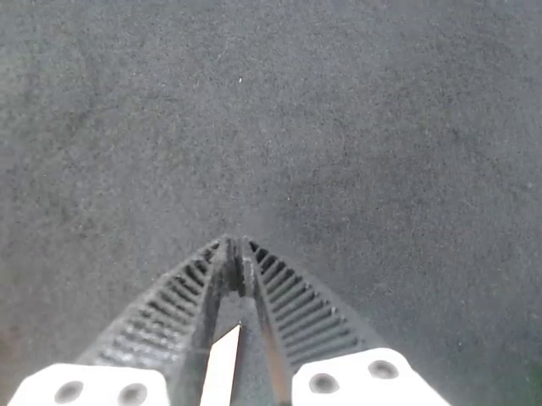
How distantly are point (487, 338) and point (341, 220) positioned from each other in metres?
0.08

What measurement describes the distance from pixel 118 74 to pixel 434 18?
0.475ft

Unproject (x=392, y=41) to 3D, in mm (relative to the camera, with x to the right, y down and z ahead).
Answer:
(57, -70, 174)

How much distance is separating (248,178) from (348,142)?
0.05 metres

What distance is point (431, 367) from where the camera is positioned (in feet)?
0.52

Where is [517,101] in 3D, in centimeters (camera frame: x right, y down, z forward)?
(11.1, -4.2, 17.0)

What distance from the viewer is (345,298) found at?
0.16 m

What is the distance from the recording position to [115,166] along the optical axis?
169 millimetres

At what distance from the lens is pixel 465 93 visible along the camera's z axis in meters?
0.17

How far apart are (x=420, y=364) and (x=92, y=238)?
147 millimetres

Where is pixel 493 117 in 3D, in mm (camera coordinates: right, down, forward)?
(100, -35, 169)

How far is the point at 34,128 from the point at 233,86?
3.54 inches

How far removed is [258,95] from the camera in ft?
0.56

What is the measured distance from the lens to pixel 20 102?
17.2 cm

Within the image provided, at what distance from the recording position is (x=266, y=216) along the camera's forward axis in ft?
0.54

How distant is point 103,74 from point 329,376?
0.520 feet

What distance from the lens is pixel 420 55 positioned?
0.567ft

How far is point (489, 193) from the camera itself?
166mm
